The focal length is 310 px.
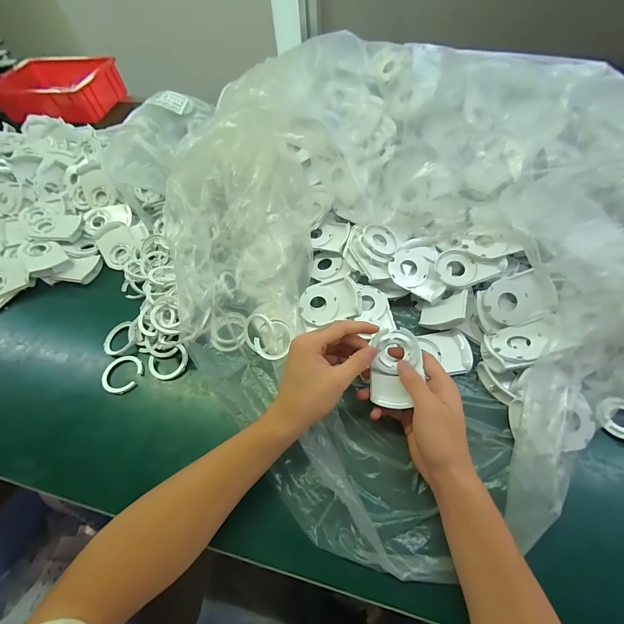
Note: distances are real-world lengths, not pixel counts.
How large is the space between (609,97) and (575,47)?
167.5cm

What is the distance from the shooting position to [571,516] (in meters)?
0.299

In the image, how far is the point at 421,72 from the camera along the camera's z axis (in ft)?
1.609

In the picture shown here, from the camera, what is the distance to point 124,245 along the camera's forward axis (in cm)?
53.7

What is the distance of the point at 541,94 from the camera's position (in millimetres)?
424

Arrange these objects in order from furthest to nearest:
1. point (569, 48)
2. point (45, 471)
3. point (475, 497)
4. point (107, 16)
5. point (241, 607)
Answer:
point (569, 48) > point (107, 16) > point (241, 607) > point (45, 471) > point (475, 497)

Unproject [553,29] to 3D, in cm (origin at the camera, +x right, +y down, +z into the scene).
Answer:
(112.3, -131.2, 144.0)

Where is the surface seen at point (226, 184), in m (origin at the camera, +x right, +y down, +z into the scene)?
(-0.124, -0.184, 0.446)

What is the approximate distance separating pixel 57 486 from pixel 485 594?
1.442ft

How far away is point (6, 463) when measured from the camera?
365 millimetres

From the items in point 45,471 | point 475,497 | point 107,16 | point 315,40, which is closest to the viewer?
point 475,497

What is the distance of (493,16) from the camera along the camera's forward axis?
1.557 meters

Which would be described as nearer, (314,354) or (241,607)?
(314,354)

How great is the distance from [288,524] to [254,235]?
0.358 metres

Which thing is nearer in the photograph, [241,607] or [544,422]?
[544,422]

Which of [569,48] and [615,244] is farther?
[569,48]

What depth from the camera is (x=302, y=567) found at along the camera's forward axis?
0.995 feet

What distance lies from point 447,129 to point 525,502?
1.707 ft

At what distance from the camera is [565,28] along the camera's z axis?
1.406m

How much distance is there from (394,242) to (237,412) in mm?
315

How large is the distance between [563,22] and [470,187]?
1.730 meters

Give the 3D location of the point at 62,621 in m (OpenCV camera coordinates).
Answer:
(-0.183, 0.228, 0.228)

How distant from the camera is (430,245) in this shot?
0.440 m
